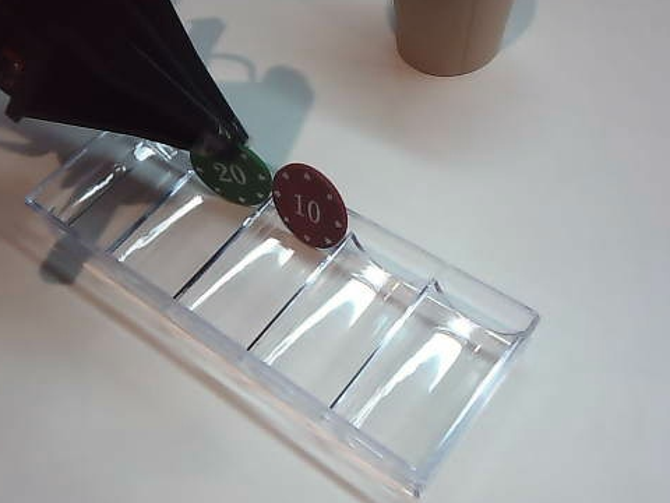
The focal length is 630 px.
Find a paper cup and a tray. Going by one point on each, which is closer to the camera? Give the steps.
Paper cup: pixel (452, 30), depth ≈ 28.9 cm
Tray: pixel (461, 400), depth ≈ 23.8 cm
Comparison: 23.8 < 28.9
Closer to the camera: tray
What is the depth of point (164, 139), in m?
0.250
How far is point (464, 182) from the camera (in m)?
0.286
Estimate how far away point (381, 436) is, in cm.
23.5
